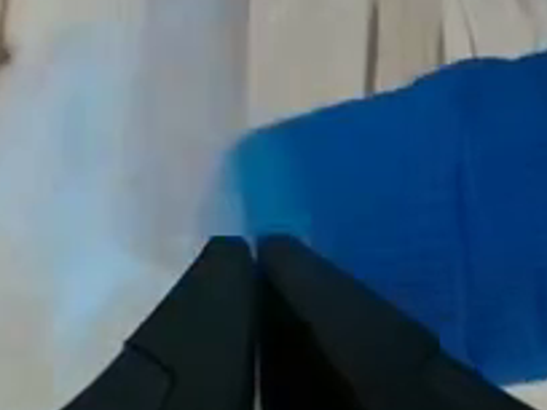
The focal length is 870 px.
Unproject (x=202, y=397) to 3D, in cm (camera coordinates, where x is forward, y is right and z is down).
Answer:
(6.7, -0.6, 1.4)

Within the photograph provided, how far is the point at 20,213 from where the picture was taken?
29.2 cm

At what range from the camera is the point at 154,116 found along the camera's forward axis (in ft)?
1.062

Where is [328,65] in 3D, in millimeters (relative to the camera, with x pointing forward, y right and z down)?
(360, 21, -58)

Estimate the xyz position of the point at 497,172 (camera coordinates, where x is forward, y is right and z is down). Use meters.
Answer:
(0.121, 0.029, -0.005)

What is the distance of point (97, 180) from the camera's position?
30.7 centimetres

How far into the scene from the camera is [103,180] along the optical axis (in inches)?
12.10

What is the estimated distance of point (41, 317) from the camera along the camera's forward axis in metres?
0.284

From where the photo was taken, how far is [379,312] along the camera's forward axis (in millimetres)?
84

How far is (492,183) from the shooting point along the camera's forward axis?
12.2cm

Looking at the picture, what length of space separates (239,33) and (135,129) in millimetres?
64

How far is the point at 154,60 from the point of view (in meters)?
0.332

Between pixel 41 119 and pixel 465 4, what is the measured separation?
202 millimetres

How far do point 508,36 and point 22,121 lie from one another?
8.75 inches

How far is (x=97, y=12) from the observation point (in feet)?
1.082
